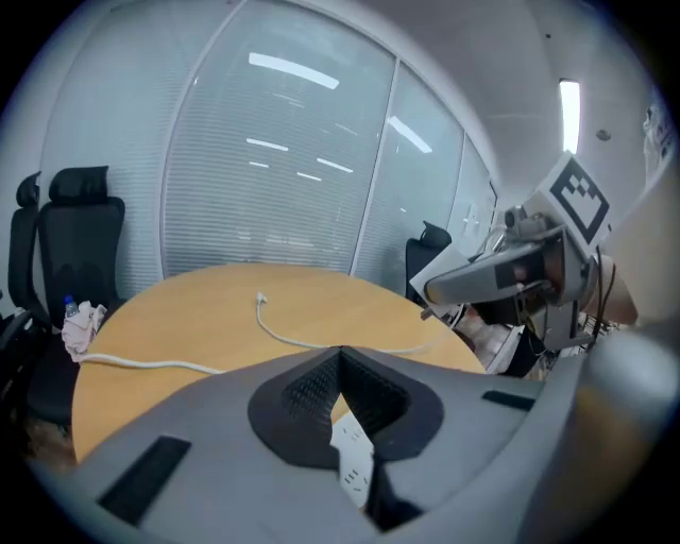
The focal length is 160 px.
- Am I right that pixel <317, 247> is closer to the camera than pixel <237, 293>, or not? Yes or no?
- No.
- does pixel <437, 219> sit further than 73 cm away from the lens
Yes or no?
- Yes.
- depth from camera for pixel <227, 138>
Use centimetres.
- Roughly 50 cm.
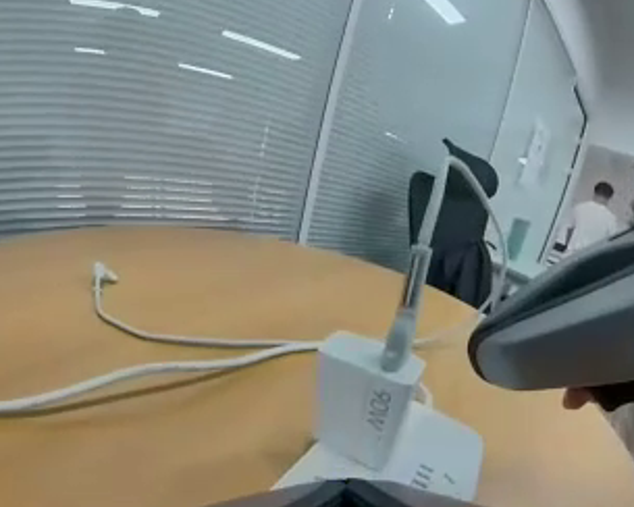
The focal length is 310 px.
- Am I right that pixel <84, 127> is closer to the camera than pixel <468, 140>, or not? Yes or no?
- Yes.
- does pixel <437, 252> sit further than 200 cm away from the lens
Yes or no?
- No.
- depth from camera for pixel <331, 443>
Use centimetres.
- Roughly 14 cm.
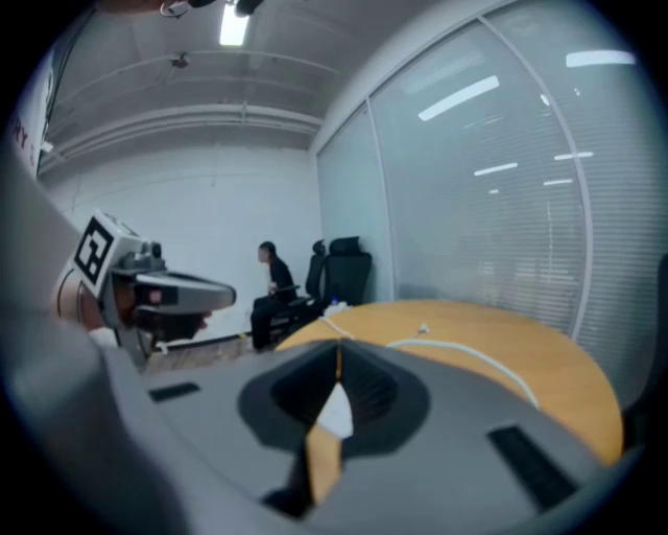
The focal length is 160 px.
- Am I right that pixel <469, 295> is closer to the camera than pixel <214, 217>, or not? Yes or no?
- Yes.
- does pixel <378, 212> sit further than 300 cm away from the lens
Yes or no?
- No.
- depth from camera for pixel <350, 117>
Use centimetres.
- Roughly 120 cm.
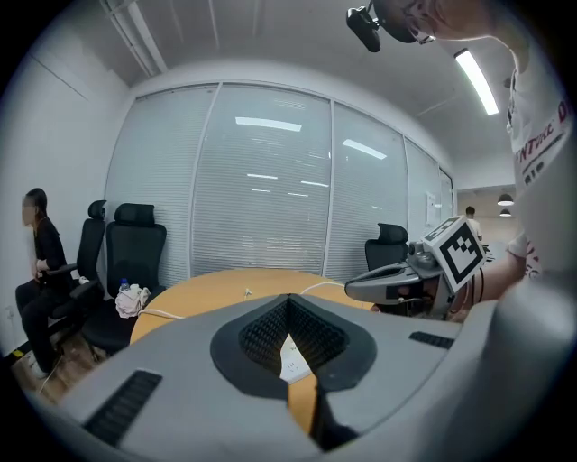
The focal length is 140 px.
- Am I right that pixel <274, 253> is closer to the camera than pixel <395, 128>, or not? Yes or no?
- Yes.
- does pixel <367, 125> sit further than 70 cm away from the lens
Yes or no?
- Yes.
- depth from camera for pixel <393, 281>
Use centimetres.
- Roughly 14 cm.
